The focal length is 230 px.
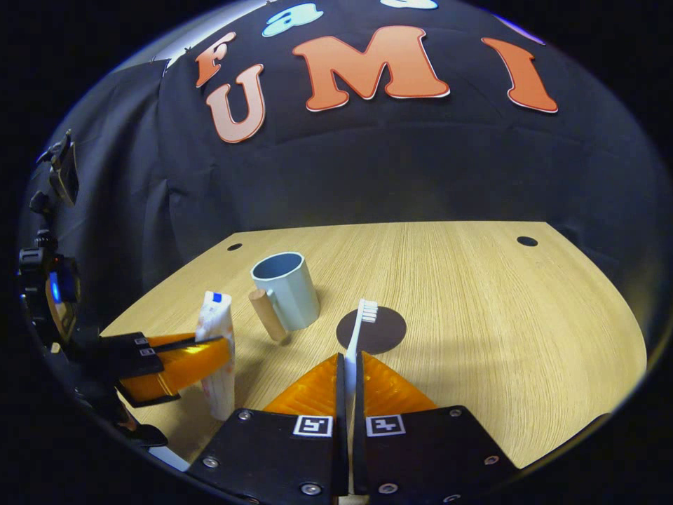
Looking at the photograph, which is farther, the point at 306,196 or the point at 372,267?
the point at 306,196

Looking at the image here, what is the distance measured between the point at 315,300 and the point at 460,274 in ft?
0.775

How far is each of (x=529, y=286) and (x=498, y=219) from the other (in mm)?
294

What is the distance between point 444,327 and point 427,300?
61 mm

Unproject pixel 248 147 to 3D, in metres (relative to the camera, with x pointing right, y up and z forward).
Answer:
(-0.287, 0.384, 0.613)

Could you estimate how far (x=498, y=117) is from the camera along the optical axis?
296 millimetres

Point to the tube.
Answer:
(219, 390)

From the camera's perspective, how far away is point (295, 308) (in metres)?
0.279

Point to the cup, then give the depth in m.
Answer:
(286,289), 0.264 m

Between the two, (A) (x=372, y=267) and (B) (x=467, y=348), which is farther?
(A) (x=372, y=267)

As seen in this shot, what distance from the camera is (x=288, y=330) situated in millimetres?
293

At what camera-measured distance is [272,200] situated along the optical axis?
708 millimetres

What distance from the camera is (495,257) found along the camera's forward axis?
345mm

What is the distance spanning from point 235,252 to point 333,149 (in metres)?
0.442

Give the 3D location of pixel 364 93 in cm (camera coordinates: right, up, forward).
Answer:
(5.9, 42.1, 39.4)

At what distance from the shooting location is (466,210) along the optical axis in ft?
1.606

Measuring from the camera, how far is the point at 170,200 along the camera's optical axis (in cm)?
75.6

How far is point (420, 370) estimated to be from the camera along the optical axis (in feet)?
0.632

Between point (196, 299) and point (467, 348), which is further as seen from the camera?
point (196, 299)

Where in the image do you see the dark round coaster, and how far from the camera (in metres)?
(379, 333), 0.257 metres
